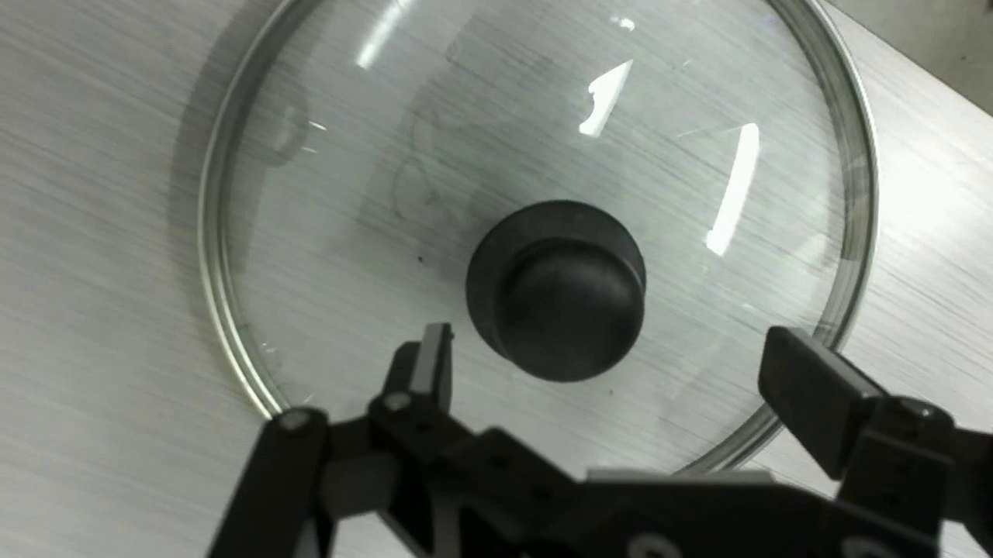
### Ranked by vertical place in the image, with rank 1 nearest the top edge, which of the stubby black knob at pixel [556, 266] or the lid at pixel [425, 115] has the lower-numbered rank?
the lid

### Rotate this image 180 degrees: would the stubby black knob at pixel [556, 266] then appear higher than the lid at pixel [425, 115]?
yes

